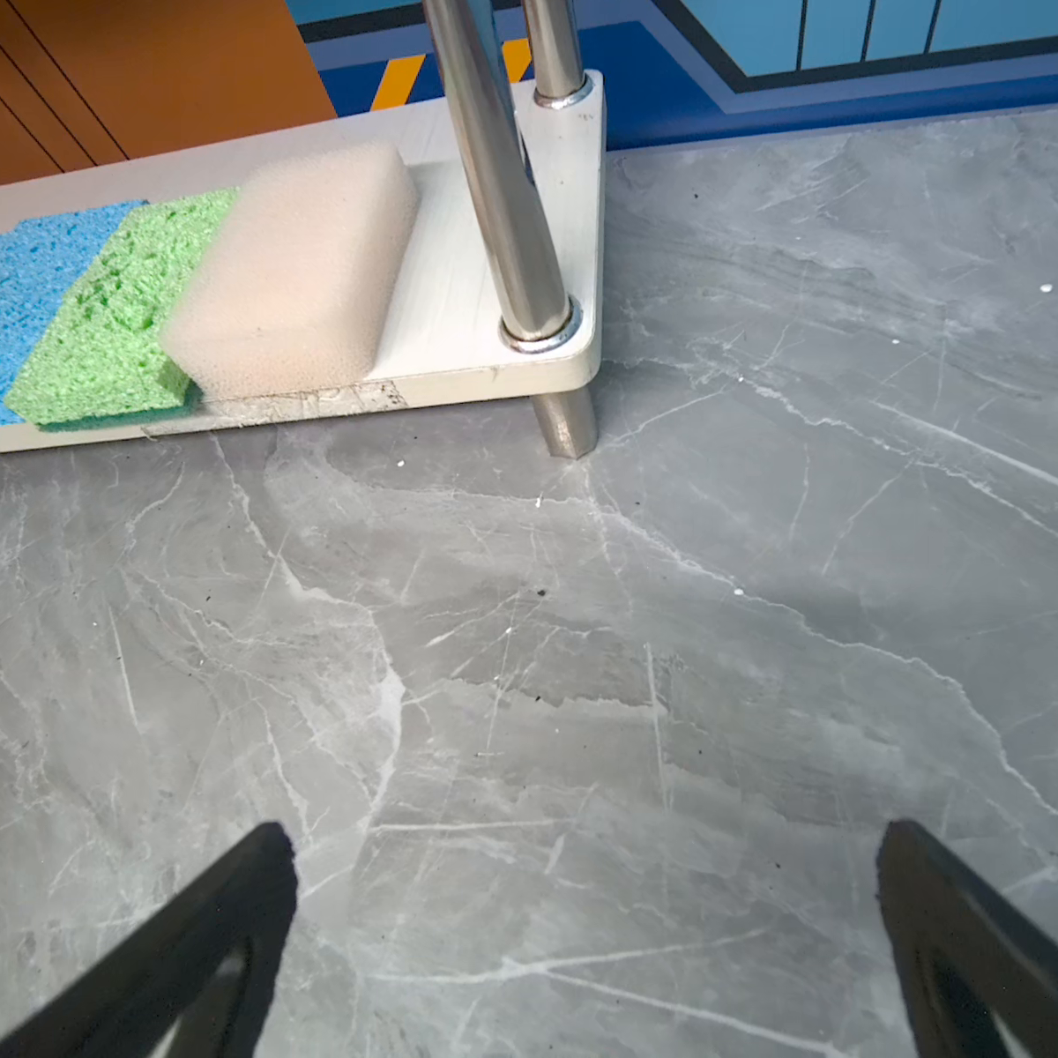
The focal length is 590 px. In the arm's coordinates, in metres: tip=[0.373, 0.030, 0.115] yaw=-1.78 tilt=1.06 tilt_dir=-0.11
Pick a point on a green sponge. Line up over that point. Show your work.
Green sponge: pixel (95, 372)
Where the gripper would land: (639, 889)
Error right in the image ≈ -0.184 m
Error up in the image ≈ 0.153 m
Image right, in the arm's axes = (cos(yaw), sin(yaw)) = (cos(-1.78), sin(-1.78)) = (-0.208, -0.978)
Image up, in the arm's axes = (-sin(yaw), cos(yaw)) = (0.978, -0.208)
Move = error right × image right + error up × image up = -0.184 × (-0.208, -0.978) + 0.153 × (0.978, -0.208) = (0.188, 0.148) m
New position = tip + move = (0.373, 0.030) + (0.188, 0.148) = (0.561, 0.178) m
Length of the move = √(0.188² + 0.148²) = 0.239 m
Lined up before moving (within 0.02 m)? 0.239 ≥ 0.02, so no
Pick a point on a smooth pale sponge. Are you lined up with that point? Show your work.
Smooth pale sponge: pixel (278, 321)
Where the gripper would land: (639, 889)
Error right in the image ≈ -0.107 m
Error up in the image ≈ 0.156 m
Image right, in the arm's axes = (cos(yaw), sin(yaw)) = (cos(-1.78), sin(-1.78)) = (-0.208, -0.978)
Image up, in the arm's axes = (-sin(yaw), cos(yaw)) = (0.978, -0.208)
Move = error right × image right + error up × image up = -0.107 × (-0.208, -0.978) + 0.156 × (0.978, -0.208) = (0.175, 0.072) m
New position = tip + move = (0.373, 0.030) + (0.175, 0.072) = (0.548, 0.102) m
Length of the move = √(0.175² + 0.072²) = 0.189 m
Lined up (within 0.02 m)? 0.189 ≥ 0.02, so no
